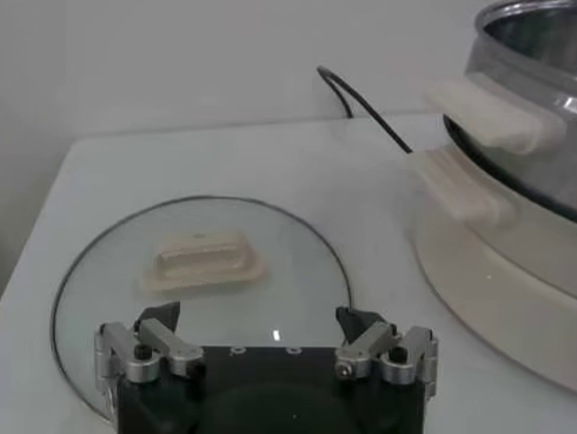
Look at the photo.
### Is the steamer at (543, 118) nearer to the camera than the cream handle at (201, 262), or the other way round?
the steamer

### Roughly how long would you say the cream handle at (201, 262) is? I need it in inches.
about 3.7 inches

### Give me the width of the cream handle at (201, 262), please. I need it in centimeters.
about 4.5 centimeters

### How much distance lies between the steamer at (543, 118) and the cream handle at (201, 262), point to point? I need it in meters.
about 0.258 meters

